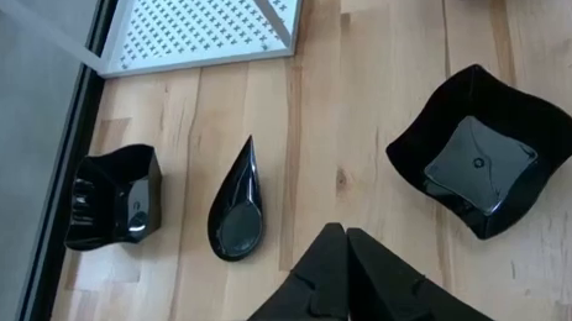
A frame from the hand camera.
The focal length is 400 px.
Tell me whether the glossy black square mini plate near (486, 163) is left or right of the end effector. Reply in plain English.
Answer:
To center on the glossy black square mini plate near (486, 163), the arm must translate right.
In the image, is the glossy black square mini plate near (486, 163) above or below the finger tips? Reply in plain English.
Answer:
The glossy black square mini plate near (486, 163) appears above the finger tips in the image.
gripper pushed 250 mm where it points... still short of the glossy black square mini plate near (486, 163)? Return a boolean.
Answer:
False
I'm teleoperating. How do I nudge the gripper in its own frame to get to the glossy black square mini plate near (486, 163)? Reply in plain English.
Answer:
Using the gripper's own axes, the move from the fingertips to the glossy black square mini plate near (486, 163) is 104 mm to the right, 29 mm down and 156 mm forward.
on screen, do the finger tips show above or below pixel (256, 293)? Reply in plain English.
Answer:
In the picture, the finger tips are above pixel (256, 293).
